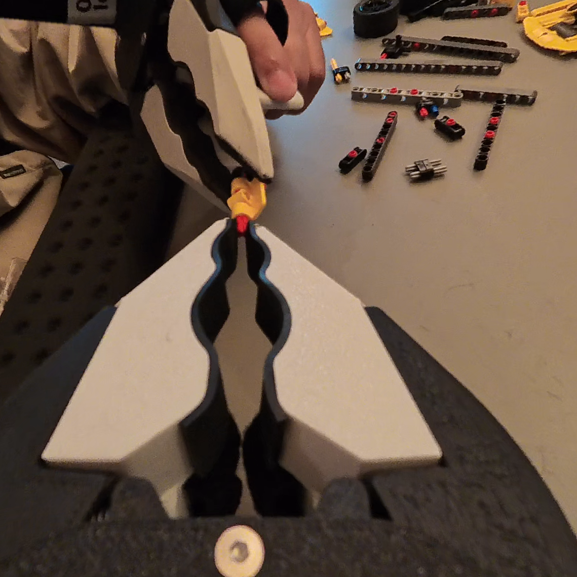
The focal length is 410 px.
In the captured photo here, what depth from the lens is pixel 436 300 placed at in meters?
0.230

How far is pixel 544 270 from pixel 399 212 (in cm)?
8.4

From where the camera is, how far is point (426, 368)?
84mm

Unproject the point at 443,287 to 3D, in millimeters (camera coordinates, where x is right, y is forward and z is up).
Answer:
(83, 233, 1)

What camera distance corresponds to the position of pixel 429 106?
1.053ft

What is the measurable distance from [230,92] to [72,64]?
274 mm

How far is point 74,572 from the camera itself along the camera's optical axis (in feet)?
0.155

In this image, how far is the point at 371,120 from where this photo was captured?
333 mm

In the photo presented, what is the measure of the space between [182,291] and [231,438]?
0.123 m

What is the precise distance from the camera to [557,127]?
29.4cm

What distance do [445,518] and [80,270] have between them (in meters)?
0.252

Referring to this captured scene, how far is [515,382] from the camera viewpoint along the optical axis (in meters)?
0.200

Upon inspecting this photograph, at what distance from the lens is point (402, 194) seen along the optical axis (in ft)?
0.916

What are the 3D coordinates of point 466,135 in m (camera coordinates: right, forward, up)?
(0.127, 0.304, 0.112)

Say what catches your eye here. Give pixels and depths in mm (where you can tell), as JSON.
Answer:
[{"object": "grey table", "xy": [550, 312], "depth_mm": 217}, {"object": "small red pin", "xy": [240, 223]}]

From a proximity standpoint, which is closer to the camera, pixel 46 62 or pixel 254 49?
pixel 254 49
